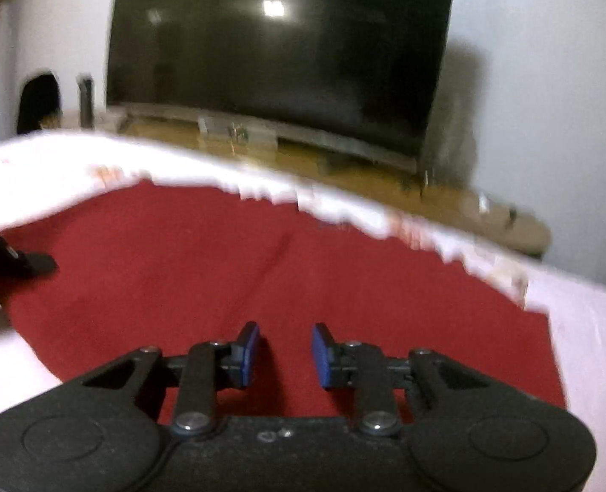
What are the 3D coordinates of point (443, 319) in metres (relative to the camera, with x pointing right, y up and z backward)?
(0.088, -0.046, -0.182)

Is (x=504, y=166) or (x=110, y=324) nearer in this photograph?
(x=110, y=324)

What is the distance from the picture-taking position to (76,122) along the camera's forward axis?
104.6 centimetres

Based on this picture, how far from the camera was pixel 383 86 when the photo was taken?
71.4 cm

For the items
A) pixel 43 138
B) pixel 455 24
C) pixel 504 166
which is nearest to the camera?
pixel 43 138

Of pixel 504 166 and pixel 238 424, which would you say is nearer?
pixel 238 424

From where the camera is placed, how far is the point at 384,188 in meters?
0.758

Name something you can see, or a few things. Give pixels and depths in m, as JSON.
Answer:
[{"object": "television", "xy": [278, 56], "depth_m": 0.760}]

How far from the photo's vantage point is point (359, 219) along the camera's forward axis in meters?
0.352

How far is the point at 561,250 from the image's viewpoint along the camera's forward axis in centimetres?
92.4

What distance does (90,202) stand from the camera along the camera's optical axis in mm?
252

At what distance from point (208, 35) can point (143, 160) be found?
0.648 meters

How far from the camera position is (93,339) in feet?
0.421

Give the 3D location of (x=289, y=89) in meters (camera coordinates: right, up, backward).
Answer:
(-0.035, 0.428, -0.797)

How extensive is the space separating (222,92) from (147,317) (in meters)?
0.881

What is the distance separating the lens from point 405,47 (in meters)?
0.647

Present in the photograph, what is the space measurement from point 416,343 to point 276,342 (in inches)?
3.05

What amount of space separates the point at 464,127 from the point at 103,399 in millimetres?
992
